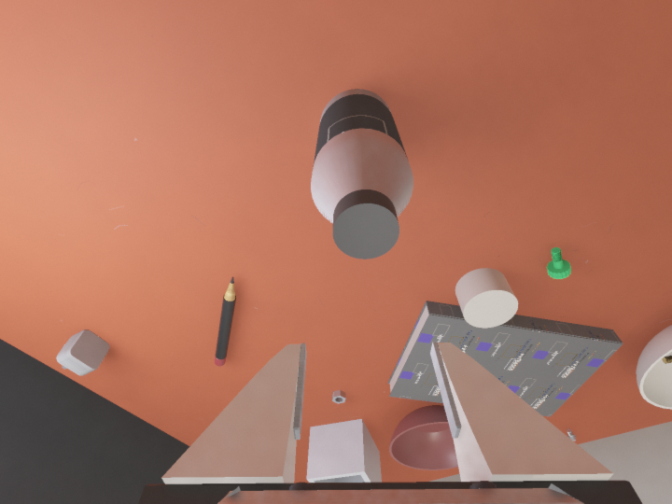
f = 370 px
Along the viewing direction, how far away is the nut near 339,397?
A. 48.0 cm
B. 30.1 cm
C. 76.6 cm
A
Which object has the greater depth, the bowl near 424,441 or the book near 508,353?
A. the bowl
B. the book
A
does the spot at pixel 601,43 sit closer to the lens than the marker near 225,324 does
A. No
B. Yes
B
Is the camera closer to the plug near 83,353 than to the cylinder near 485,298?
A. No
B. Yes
A
